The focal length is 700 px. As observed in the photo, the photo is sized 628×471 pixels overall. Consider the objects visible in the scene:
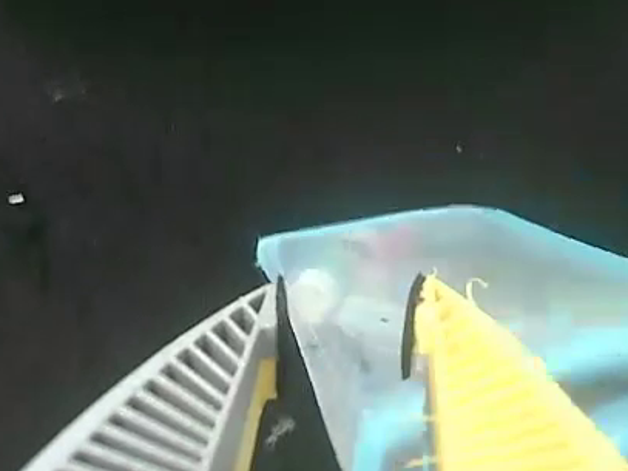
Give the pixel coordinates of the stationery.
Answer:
(360, 321)

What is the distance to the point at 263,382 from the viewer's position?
121mm

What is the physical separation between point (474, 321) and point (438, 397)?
0.023 m

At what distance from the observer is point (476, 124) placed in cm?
41.4

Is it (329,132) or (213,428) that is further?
(329,132)

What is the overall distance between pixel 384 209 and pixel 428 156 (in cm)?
4.3

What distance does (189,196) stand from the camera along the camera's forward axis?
396 millimetres

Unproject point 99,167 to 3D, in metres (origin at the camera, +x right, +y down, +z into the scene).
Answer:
(-0.120, -0.038, 0.402)

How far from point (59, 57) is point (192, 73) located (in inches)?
3.11

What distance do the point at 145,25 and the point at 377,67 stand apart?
0.476 feet

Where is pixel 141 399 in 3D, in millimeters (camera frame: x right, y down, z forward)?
(-24, 23, 103)

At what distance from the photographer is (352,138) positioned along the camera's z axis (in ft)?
1.345

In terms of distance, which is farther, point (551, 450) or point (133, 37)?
point (133, 37)

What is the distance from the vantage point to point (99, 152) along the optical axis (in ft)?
1.328

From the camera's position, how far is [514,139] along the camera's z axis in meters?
0.411

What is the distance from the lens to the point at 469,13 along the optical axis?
442mm

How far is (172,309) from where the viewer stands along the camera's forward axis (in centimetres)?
37.6
